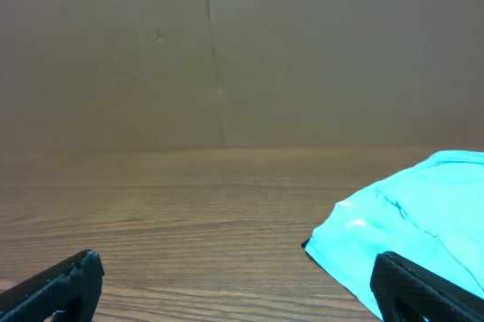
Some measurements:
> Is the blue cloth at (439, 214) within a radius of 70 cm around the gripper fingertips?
yes
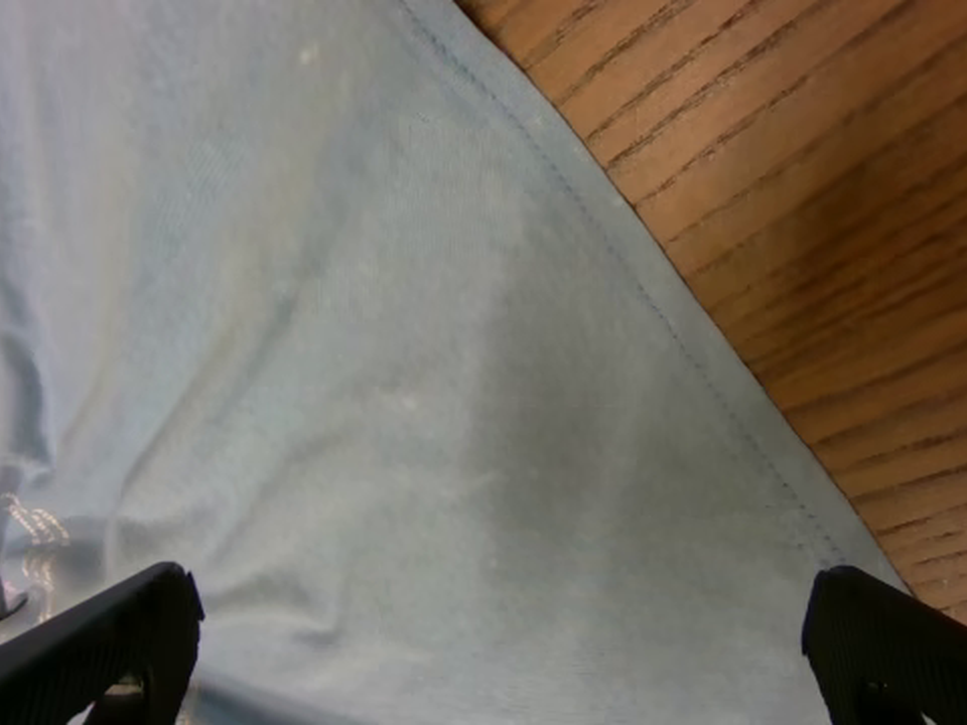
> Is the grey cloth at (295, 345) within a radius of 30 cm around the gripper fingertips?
yes
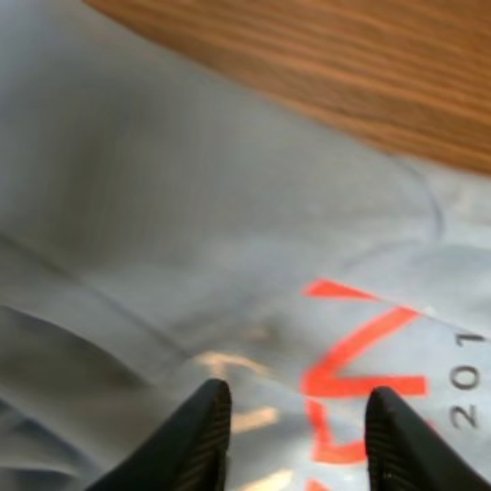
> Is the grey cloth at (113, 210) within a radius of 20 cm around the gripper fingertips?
yes
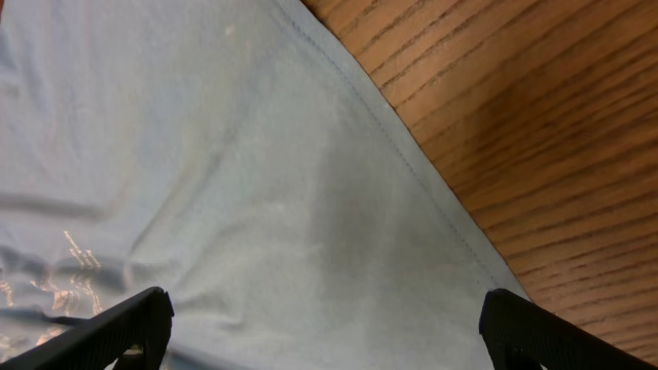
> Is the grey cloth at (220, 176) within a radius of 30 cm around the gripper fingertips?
yes
